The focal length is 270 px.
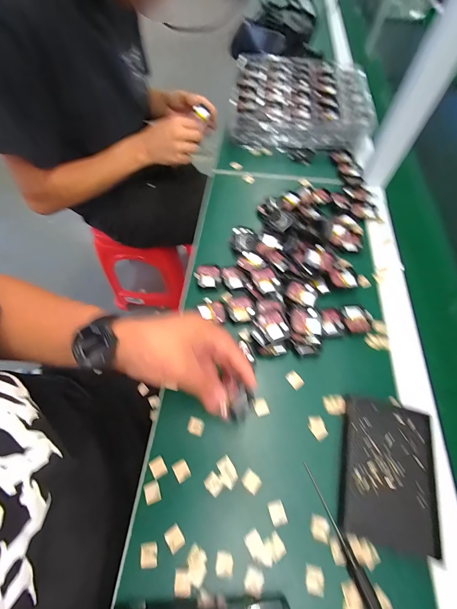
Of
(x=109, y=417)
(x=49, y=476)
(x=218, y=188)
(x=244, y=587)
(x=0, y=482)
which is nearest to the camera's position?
(x=0, y=482)

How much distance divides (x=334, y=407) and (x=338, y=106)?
0.593 meters

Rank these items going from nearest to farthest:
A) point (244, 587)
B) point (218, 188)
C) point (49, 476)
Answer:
point (49, 476) < point (244, 587) < point (218, 188)

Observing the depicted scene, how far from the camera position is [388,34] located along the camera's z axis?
1587mm

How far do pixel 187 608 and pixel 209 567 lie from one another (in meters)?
0.033

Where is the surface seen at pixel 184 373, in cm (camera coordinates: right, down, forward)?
(-4.2, 6.6, 25.8)

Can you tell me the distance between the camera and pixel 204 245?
574 millimetres

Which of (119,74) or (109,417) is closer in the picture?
(109,417)

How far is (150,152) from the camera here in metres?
0.557

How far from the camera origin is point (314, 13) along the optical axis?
80.5 centimetres

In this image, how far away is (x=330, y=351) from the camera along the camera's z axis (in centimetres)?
37.4

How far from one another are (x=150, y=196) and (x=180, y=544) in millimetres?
709

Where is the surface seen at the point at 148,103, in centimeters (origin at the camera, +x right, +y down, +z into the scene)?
(-18.9, -47.7, 63.5)

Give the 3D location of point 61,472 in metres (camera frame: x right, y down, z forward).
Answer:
(-0.144, 0.145, 0.231)

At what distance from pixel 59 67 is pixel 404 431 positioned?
30.78 inches

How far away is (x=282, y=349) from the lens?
35.8 centimetres

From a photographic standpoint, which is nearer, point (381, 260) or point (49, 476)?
point (49, 476)

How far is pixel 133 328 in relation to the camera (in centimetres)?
26.3

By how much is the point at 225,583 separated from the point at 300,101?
0.771m

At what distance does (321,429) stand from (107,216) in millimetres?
711

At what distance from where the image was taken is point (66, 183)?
54.9 centimetres

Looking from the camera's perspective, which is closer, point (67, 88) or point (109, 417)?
point (109, 417)

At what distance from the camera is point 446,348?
0.733 meters
